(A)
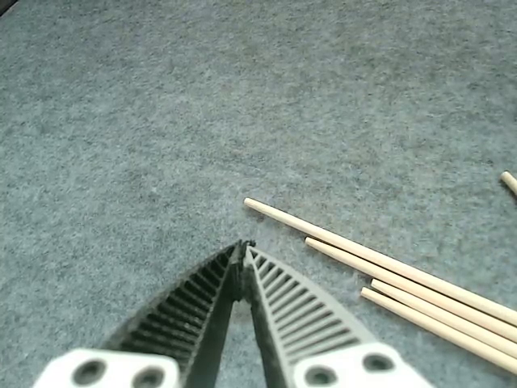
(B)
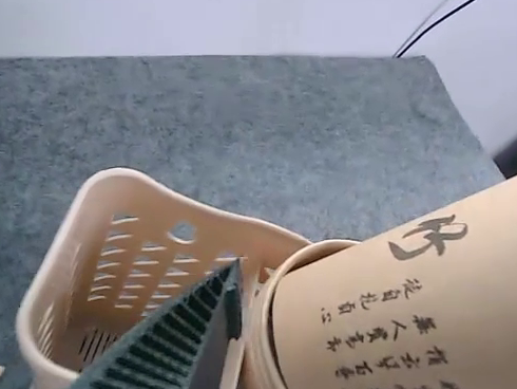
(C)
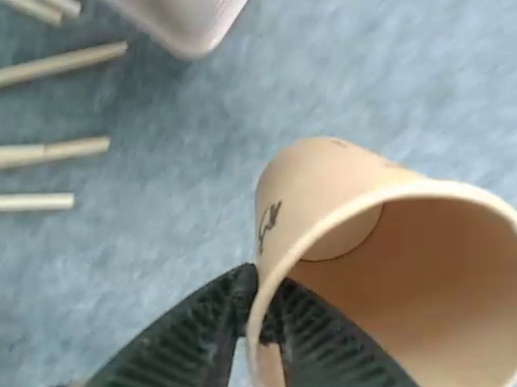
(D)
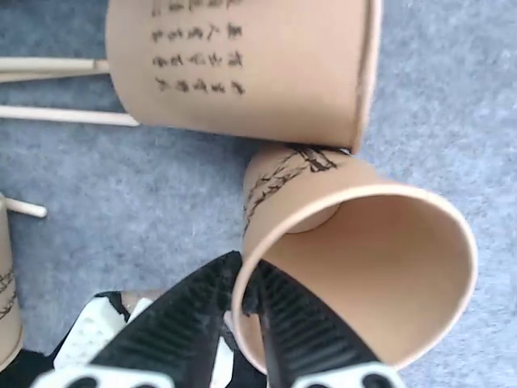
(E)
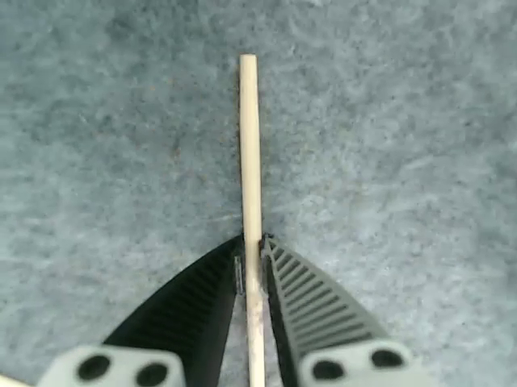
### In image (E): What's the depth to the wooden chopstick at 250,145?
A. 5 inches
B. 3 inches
A

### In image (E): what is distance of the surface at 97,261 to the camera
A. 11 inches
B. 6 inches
B

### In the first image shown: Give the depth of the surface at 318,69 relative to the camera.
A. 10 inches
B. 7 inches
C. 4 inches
A

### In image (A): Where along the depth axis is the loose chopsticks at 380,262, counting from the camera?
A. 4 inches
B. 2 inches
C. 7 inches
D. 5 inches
C

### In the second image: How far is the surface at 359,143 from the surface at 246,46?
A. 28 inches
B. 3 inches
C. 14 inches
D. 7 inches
D

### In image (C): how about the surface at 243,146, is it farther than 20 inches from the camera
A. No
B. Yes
A

